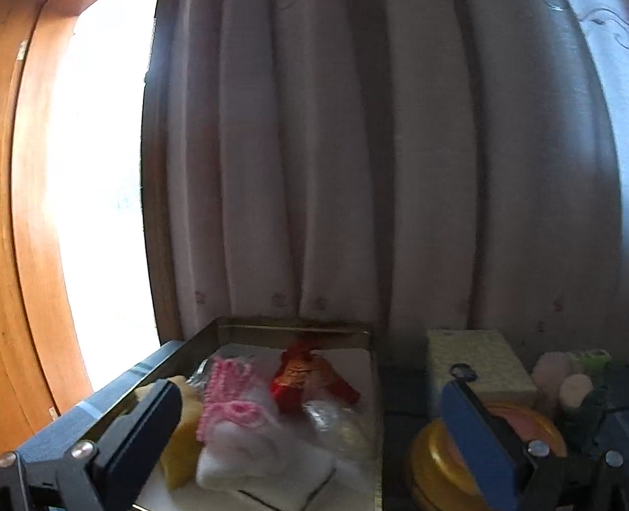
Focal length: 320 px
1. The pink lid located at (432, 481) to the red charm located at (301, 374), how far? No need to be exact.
Close to 15 cm.
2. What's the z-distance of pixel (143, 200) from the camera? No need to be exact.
Depth: 43 cm.
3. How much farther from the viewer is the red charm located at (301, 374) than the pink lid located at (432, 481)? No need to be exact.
It's 12 cm farther away.
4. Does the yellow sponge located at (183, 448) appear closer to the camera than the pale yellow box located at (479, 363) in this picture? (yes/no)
Yes.
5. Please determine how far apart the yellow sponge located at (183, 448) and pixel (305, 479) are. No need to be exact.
roughly 8 cm
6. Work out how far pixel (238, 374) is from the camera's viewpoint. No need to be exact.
Pixel (238, 374) sits about 20 cm away.
